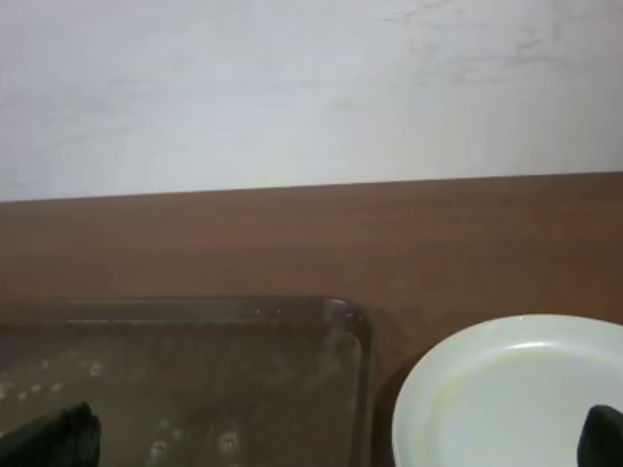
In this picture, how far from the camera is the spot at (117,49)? 60.2cm.
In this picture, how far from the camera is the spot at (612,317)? 35.7cm.
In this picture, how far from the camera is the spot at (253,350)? 37.2cm.
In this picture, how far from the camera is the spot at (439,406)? 29.0cm.
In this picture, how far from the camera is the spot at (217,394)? 33.7cm.
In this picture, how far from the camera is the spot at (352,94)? 58.4cm.
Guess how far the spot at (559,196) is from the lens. 54.1cm.
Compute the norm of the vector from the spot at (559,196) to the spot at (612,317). 21.7cm.
